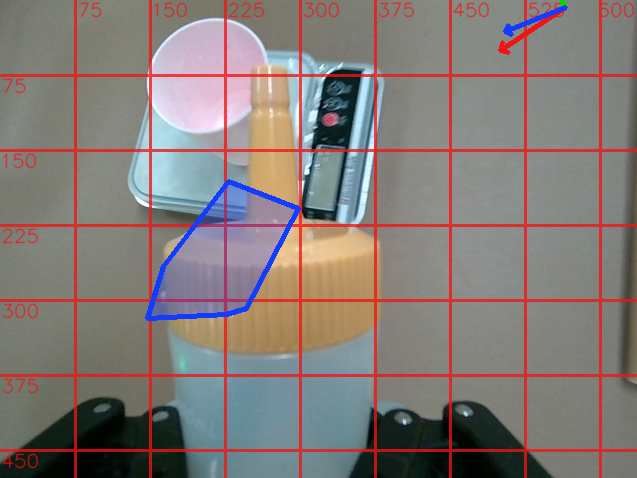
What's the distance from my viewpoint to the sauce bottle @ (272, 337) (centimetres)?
7.3 centimeters
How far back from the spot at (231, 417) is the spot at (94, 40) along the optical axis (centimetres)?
32.9 centimeters
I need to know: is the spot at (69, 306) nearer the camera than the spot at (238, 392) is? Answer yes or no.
no
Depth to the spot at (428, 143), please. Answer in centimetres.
32.8 centimeters
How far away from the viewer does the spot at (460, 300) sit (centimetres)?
30.0 centimeters
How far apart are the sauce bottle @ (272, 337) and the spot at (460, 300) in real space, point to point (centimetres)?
25.9 centimeters
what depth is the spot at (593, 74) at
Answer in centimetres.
31.6 centimeters
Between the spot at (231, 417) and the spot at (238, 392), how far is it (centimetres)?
0.6 centimeters
